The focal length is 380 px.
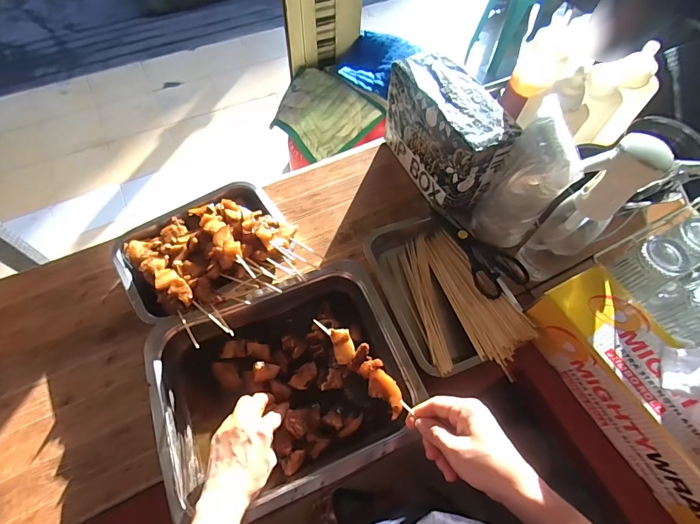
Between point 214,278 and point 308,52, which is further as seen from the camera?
point 308,52

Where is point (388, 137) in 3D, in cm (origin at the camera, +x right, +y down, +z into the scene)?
(8.2, -26.2, 79.3)

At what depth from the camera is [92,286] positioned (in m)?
0.62

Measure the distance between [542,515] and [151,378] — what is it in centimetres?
46.3

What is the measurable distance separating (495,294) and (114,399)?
0.59m

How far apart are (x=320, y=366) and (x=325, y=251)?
20.5 cm

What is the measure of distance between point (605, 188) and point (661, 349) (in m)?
0.22

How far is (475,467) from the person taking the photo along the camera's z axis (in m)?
0.35

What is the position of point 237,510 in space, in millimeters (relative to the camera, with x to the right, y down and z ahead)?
(-118, 260, 395)

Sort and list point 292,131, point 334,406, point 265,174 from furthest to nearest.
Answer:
1. point 265,174
2. point 292,131
3. point 334,406

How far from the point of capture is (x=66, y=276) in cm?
62.4

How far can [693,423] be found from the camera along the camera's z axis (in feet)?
1.43

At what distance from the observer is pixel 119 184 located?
201.9cm

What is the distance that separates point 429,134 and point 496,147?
117mm

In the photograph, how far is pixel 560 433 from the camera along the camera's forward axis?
547 millimetres

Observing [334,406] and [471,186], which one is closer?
[334,406]

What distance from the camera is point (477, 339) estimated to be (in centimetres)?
55.5

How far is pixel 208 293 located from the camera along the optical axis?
0.56 meters

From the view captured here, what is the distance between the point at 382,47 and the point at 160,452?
5.020 ft

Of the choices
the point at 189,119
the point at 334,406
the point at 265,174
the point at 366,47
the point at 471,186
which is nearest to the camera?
the point at 334,406

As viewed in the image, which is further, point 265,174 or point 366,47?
point 265,174

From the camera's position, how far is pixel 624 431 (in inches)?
19.83

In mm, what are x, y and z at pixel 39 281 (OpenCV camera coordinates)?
(-508, 32, 619)
